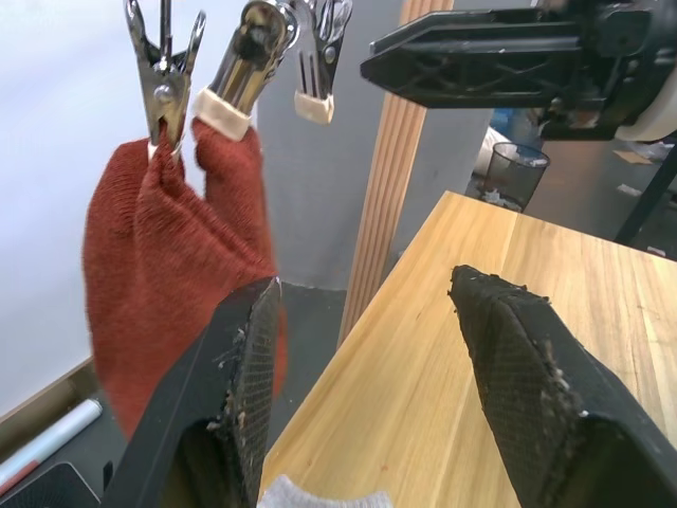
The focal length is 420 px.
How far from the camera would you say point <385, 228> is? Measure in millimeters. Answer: 500 mm
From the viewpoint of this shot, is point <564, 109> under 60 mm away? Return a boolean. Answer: false
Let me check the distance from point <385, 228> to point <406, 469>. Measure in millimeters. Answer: 297 mm
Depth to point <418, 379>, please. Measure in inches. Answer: 12.0 in
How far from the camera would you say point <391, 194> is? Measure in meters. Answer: 0.475 m
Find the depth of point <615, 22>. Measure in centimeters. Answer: 11.9 cm
